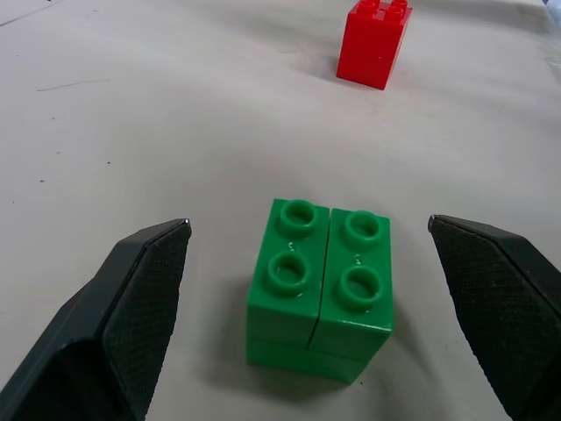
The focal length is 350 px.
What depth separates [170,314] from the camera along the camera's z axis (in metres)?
0.084

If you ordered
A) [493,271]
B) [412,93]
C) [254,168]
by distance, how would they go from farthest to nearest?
1. [412,93]
2. [254,168]
3. [493,271]

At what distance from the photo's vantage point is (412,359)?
0.099m

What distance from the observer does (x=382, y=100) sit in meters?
0.195

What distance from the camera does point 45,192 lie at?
0.429 ft

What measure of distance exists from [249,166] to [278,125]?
0.034 m

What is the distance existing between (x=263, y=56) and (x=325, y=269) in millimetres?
178

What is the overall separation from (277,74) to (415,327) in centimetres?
16.0

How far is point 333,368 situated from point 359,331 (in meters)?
0.022

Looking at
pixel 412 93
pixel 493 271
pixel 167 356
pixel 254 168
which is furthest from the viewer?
pixel 412 93

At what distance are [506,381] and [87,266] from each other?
0.118 meters

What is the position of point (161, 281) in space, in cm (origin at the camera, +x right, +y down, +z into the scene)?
(-2.7, 1.7, 7.9)

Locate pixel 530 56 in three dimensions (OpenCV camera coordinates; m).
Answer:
(0.186, -0.114, 0.254)

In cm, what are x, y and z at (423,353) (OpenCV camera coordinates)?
(4.2, 4.2, 10.0)

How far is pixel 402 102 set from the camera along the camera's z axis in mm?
195

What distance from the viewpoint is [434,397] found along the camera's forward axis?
0.092m

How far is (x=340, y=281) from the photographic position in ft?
0.243

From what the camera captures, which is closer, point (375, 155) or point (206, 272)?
point (206, 272)

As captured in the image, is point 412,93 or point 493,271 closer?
point 493,271

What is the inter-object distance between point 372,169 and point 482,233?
0.078 m

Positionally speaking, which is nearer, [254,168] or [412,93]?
[254,168]

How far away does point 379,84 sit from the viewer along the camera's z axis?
20.1cm

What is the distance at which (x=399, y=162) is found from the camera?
15.8cm
